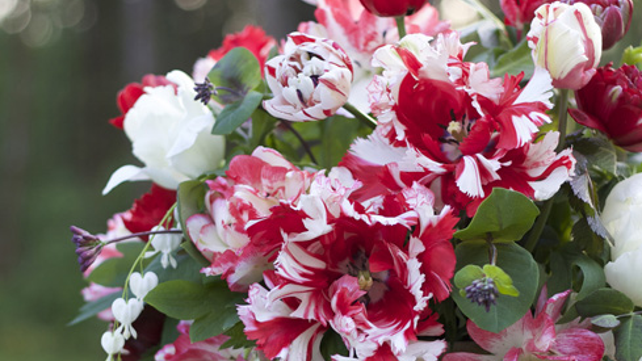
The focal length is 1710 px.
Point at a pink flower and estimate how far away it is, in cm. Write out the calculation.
Position in the image: (456, 129)
Opposite edges: (372, 105), (574, 160)
Span in pixels = √((574 − 372)² + (160 − 105)²) = 209 px
Physical span ≈ 13.0 cm
Depth = focal length × physical span / span in pixels = 1710 × 13.0 / 209 = 106.4 cm
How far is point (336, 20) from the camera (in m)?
1.191
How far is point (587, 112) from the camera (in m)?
1.105
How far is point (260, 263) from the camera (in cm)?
107.1
